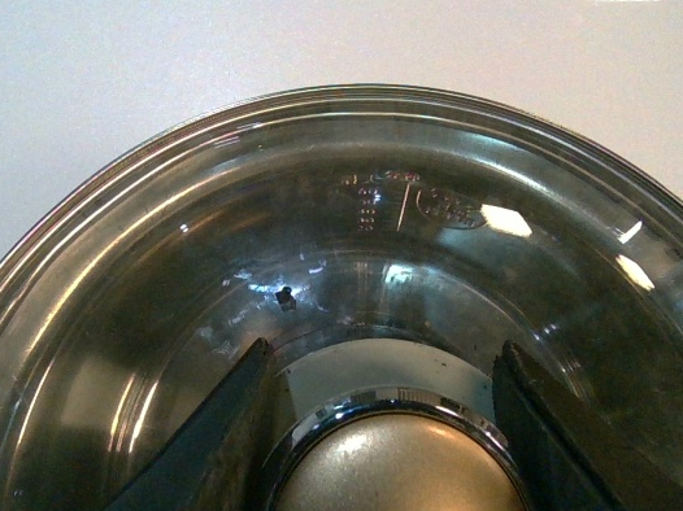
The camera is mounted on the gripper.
If I'm looking through this camera, how far away is the spot at pixel column 578, row 196 (m)? Tell me briefly.
Answer:
0.164 metres.
closest to cam between the spot at pixel column 11, row 191 and the spot at pixel column 18, row 297? Tell me briefly.
Answer:
Should be the spot at pixel column 18, row 297.
Give the depth of the spot at pixel column 65, row 44 relative to the camera. [m] Tell me briefly.
Answer:
Around 0.352 metres.
